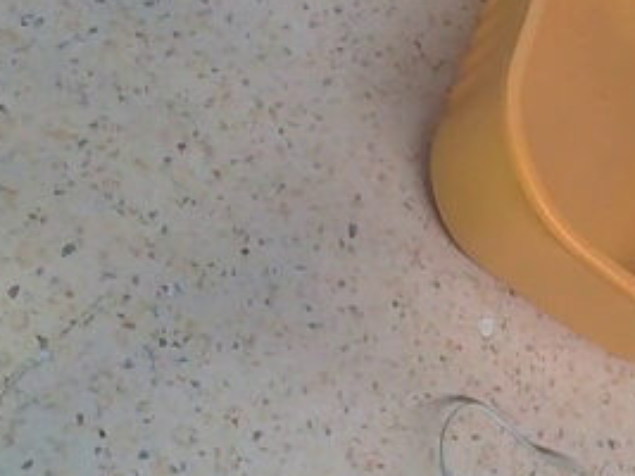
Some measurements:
Input: distance from camera to the speckled table at pixel (55, 124)?
Output: Around 28.2 cm.
Input: Compute the depth of pixel (555, 32) in camera coordinates.
Output: It's 39.7 cm away.
Input: Which lies at the greater depth: pixel (607, 115) or pixel (82, 198)?
Output: Pixel (607, 115) sits farther back.
Input: What is the Euclidean distance between pixel (27, 182) and the speckled table at pixel (55, 124)?
Output: Just about 2.0 cm.
